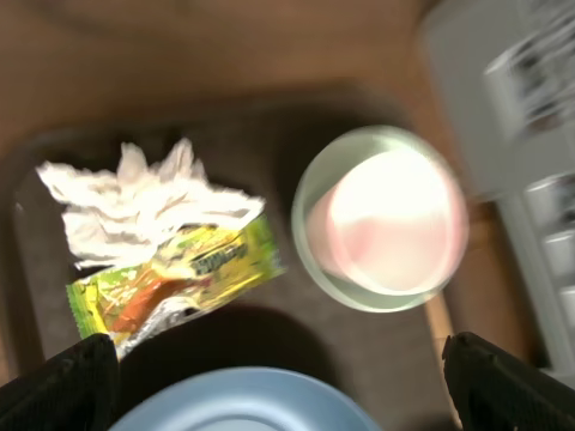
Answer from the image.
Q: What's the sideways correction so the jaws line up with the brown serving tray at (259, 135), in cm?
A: left 1.5cm
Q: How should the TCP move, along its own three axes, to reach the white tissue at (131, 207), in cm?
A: left 8.8cm / down 2.6cm / forward 14.1cm
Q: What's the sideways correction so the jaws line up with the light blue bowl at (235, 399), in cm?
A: left 2.8cm
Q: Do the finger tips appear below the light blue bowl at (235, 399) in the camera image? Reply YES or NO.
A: NO
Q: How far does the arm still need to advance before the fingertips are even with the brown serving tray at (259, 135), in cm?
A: 21.6cm
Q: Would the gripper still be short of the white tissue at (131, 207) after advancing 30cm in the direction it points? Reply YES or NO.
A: NO
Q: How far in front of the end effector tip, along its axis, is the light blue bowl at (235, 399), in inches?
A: 4.0in
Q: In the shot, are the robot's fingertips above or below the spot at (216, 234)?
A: below
